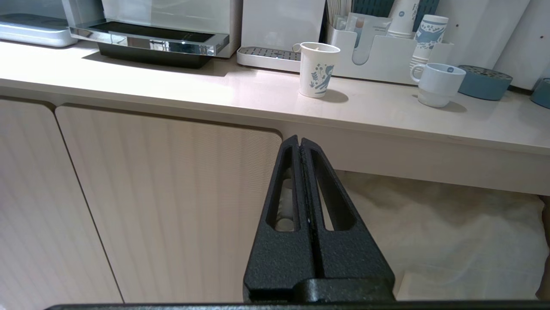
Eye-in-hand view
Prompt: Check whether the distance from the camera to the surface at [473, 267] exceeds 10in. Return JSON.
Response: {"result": true}

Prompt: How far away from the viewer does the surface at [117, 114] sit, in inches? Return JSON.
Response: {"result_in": 19.0}

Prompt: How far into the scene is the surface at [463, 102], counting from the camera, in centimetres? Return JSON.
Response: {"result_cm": 63.2}

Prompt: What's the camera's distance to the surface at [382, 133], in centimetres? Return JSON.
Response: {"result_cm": 48.4}

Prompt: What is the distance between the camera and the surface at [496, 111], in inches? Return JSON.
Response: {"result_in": 23.9}

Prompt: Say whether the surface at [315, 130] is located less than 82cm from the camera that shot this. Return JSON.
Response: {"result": true}

